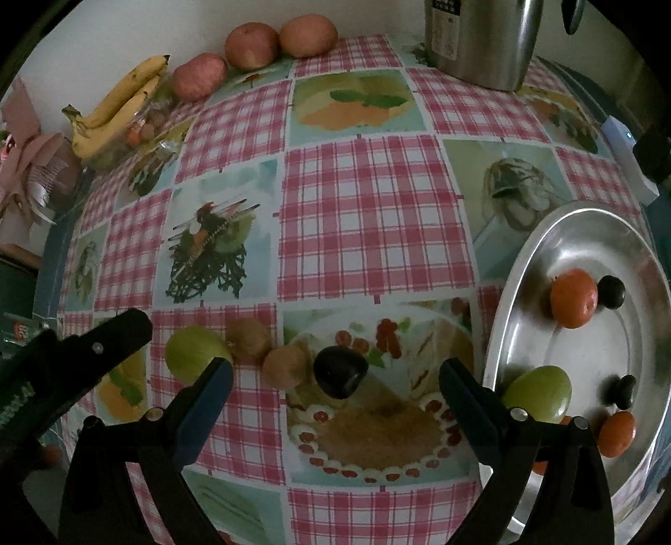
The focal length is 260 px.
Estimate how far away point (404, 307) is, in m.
0.14
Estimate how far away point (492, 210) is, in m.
0.14
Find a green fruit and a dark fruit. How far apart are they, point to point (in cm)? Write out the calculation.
Green fruit: at (192, 347), depth ≈ 12.7 cm
Dark fruit: at (341, 367), depth ≈ 12.1 cm
Difference across the image ≈ 8.4 cm
Depth difference = 12.7 − 12.1 = 0.6 cm
Distance = √(difference across the image² + depth difference²) = √(8.4² + 0.6²) = 8.4 cm
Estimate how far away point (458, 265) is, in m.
0.14
